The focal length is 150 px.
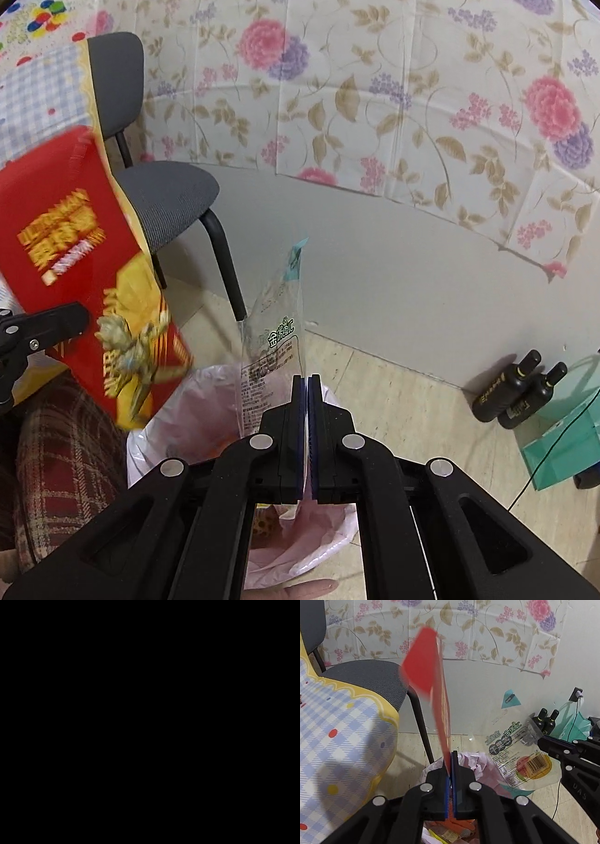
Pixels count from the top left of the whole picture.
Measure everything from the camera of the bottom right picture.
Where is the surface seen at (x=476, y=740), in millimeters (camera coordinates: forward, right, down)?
(785, 144, 98)

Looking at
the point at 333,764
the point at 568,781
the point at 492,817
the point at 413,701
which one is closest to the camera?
the point at 492,817

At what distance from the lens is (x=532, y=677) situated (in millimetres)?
561

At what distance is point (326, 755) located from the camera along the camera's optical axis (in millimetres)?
133

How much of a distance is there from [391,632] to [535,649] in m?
0.548

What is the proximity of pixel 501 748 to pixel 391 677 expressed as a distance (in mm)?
237

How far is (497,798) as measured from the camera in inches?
2.59

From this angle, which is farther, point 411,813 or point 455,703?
point 455,703

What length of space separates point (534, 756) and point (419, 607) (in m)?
0.509

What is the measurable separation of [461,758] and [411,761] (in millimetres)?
372

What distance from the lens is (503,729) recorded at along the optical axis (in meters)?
0.206

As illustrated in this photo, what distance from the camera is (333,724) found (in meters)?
0.164

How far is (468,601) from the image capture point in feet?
1.189

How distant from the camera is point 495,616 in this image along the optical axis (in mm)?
398

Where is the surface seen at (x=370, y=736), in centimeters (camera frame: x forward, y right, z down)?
(18.2, -10.8, 2.0)

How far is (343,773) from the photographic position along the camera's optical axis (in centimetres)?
14.0

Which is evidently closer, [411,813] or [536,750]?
[411,813]
